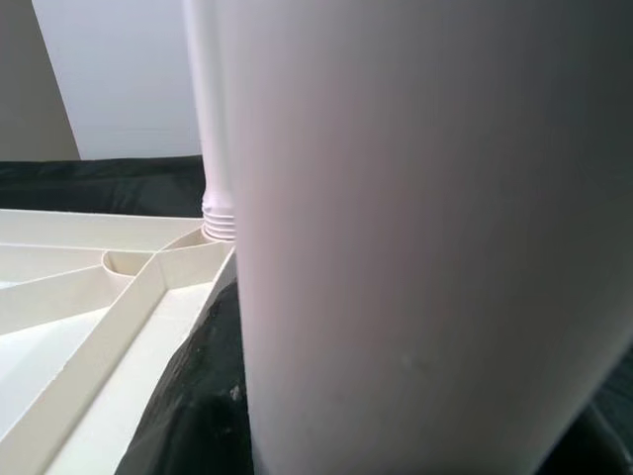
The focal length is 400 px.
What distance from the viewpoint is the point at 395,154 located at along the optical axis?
1.94 inches

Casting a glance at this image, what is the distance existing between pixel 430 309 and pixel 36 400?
177 millimetres

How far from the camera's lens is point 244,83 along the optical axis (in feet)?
0.178

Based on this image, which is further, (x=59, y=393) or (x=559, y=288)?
(x=59, y=393)

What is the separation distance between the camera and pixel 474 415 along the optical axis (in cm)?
6.1

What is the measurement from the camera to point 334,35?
0.155ft

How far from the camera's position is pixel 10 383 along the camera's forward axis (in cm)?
19.2

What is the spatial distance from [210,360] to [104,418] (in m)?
0.149

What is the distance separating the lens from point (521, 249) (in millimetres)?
51

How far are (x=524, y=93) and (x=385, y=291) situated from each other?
0.030 m

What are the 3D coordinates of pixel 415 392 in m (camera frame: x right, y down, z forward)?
(0.015, 0.024, 0.060)

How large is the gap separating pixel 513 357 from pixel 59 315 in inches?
10.35

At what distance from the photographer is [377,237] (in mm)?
53

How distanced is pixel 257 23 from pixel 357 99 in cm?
1.6

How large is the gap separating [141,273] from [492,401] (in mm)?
207

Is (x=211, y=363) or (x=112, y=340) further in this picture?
(x=112, y=340)

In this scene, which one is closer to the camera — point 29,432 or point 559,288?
point 559,288

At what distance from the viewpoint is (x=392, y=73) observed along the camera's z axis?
47 mm

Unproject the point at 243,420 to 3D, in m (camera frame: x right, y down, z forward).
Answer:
(-0.012, 0.030, 0.063)

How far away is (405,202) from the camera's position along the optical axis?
0.167 ft

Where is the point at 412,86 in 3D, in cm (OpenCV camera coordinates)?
(1.1, -1.7, 4.7)
